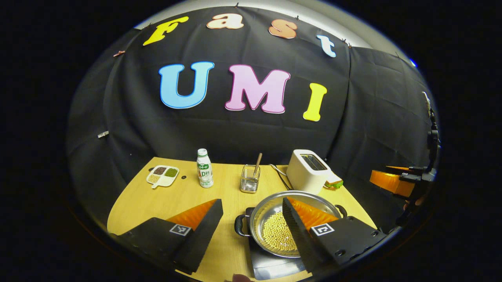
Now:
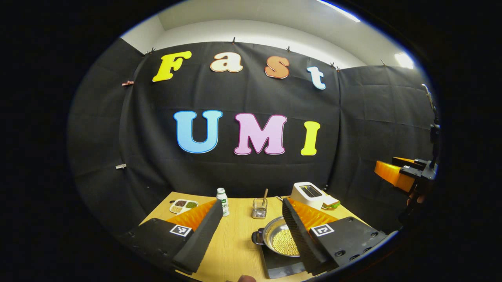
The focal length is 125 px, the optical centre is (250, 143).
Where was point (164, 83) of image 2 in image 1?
[154, 44]
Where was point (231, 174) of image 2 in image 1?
[219, 134]
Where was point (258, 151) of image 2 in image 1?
[253, 107]
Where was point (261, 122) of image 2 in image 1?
[260, 76]
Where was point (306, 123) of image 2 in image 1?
[311, 85]
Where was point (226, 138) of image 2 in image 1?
[216, 92]
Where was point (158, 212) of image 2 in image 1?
[136, 182]
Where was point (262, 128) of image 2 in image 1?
[260, 82]
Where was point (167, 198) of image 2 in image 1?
[147, 165]
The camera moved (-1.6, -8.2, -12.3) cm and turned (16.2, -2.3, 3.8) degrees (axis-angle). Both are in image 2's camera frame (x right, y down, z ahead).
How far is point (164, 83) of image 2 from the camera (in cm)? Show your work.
Match in image 1: (154, 44)
Lens distortion: too large to triangulate
Estimated depth ≈ 68.0 cm
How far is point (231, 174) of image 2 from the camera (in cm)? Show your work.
Match in image 1: (219, 134)
Lens distortion: too large to triangulate
Estimated depth ≈ 82.8 cm
